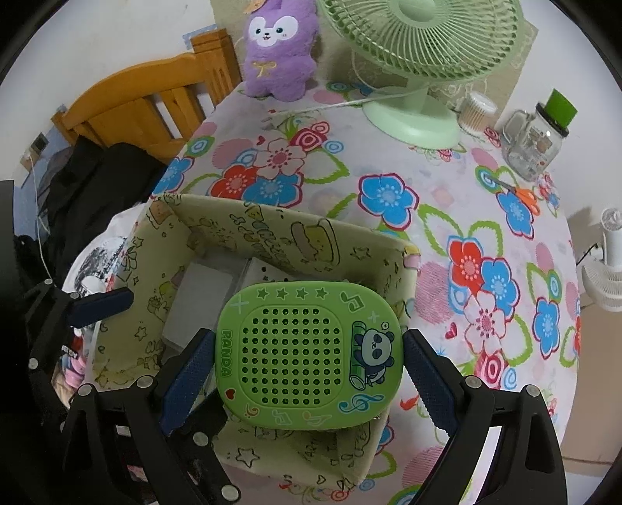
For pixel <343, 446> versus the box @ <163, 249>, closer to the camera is pixel <343, 446>.
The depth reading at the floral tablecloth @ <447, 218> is 25.2 centimetres.
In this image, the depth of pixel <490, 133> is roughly 32.3 centimetres.
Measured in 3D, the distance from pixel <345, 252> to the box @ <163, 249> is 14.7 centimetres.
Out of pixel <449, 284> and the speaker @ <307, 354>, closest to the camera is the speaker @ <307, 354>.
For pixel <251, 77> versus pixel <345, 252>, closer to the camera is pixel <345, 252>.
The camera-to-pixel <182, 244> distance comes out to 19.3 centimetres.
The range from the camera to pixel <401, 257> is 14.0 centimetres.
